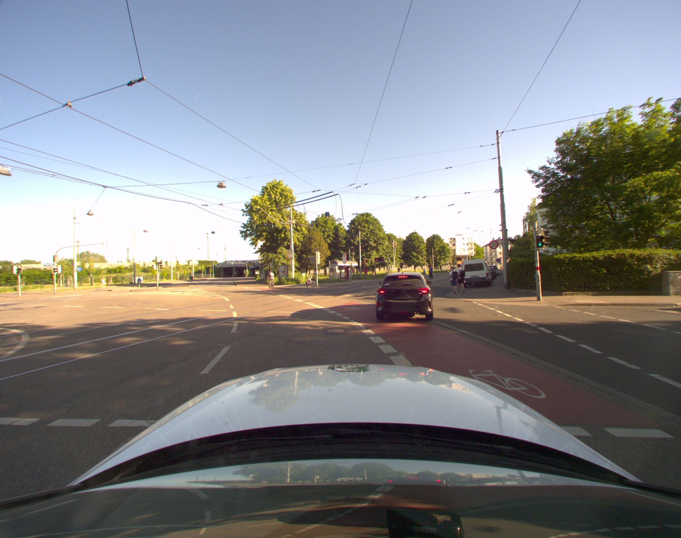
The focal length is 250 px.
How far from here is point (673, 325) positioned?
619cm

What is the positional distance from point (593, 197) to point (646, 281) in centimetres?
704

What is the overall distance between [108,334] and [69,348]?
4.55 feet

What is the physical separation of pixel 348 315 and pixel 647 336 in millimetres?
7123

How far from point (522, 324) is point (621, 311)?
15.9 feet

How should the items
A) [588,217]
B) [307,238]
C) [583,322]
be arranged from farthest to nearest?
[307,238] > [588,217] > [583,322]

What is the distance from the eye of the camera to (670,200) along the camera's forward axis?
12.9 meters

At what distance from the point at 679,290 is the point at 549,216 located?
6.77 m

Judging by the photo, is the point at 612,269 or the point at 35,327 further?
the point at 612,269

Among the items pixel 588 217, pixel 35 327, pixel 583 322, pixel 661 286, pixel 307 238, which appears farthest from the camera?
pixel 307 238

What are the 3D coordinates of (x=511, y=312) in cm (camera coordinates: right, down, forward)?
(560, 150, 857)

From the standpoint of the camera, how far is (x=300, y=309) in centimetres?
1066

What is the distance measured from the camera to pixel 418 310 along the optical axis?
263 inches

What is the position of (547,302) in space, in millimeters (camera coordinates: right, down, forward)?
(8622, 1484, 10852)

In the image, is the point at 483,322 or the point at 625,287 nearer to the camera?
the point at 483,322

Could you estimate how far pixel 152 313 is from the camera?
10.7m

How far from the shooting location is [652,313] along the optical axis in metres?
7.93

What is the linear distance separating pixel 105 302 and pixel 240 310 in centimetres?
1065

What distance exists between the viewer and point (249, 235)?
130ft

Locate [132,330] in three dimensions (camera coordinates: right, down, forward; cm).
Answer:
(-616, 180, 736)

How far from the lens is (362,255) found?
52.4 meters

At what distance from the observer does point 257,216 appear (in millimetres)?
35368

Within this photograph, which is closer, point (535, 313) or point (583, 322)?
point (583, 322)
